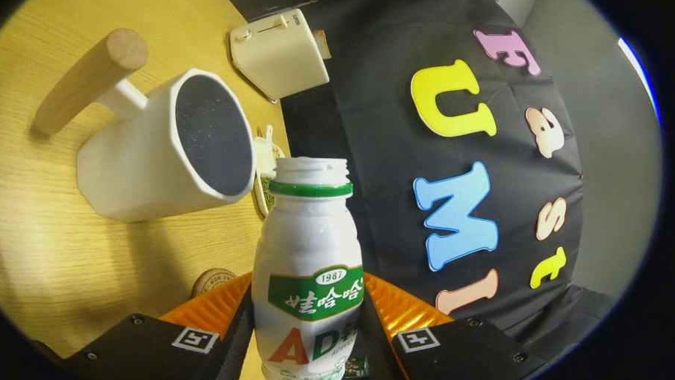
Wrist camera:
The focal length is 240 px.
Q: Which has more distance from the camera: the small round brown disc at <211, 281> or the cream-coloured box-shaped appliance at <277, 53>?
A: cream-coloured box-shaped appliance
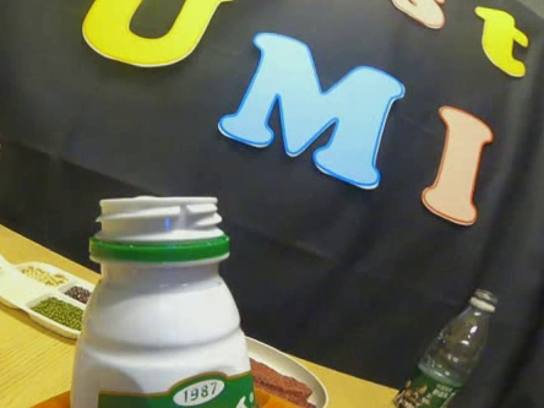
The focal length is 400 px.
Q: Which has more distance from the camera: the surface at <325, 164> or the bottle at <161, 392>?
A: surface at <325, 164>
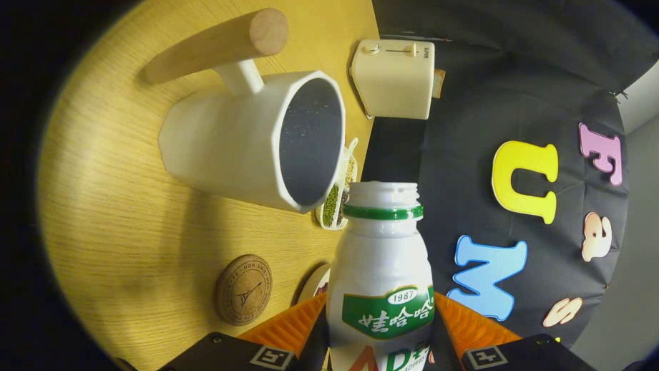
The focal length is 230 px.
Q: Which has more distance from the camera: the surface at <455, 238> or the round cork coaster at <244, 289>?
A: surface at <455, 238>
